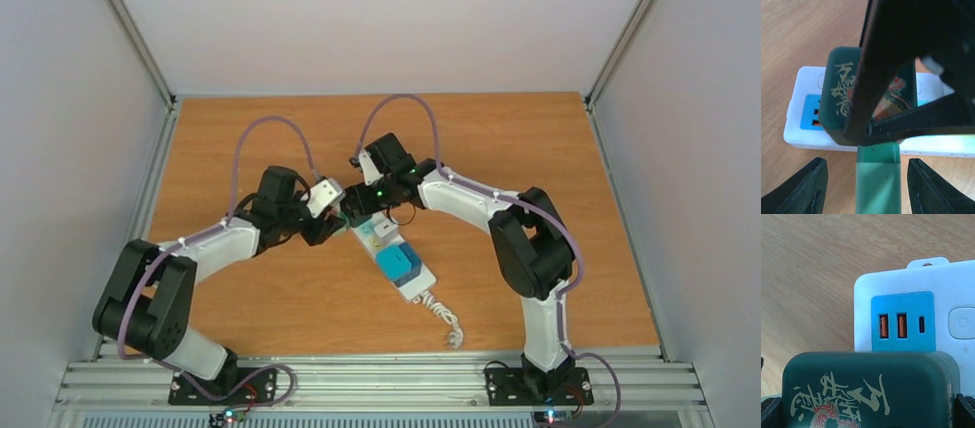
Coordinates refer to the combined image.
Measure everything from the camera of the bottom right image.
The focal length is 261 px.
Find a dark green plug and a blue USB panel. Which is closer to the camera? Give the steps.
Dark green plug: pixel (869, 413), depth ≈ 7.5 cm
Blue USB panel: pixel (901, 322), depth ≈ 13.6 cm
Comparison: 7.5 < 13.6
Closer: dark green plug
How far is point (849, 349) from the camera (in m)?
0.18
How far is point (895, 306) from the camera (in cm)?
13.7
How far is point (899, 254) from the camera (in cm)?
17.2
